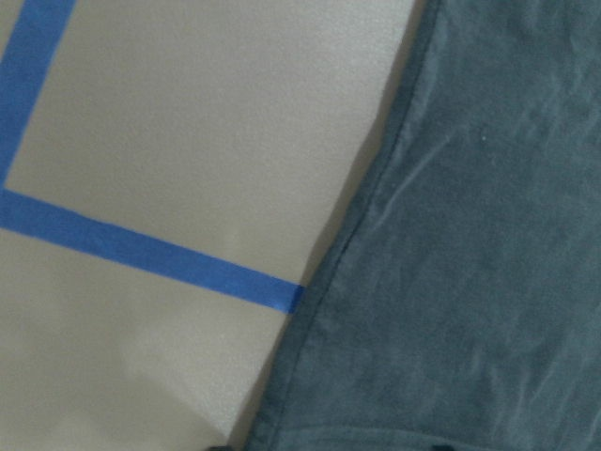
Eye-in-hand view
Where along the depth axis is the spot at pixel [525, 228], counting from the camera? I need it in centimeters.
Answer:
17.7
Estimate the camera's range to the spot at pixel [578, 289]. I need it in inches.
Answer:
7.7
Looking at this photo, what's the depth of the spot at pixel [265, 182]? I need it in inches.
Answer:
5.3
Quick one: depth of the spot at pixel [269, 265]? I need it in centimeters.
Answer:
14.0
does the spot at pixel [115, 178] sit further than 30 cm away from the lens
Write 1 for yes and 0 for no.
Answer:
0
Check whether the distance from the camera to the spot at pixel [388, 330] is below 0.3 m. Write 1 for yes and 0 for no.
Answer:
1
